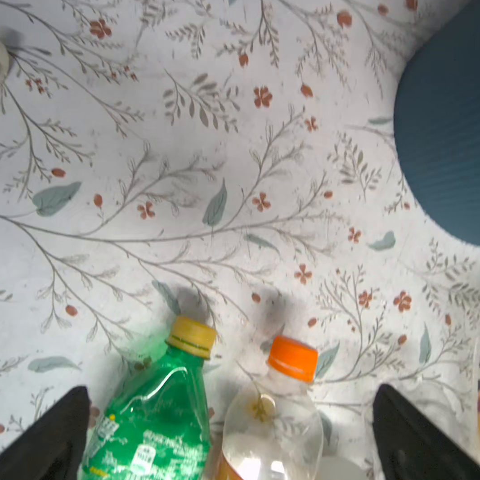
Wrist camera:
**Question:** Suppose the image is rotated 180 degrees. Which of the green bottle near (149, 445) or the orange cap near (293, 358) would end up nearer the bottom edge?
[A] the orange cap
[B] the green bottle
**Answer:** A

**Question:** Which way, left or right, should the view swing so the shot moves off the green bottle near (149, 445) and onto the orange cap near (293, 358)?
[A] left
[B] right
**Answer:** B

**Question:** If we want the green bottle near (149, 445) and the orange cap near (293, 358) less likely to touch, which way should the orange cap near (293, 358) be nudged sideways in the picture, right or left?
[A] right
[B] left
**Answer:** A

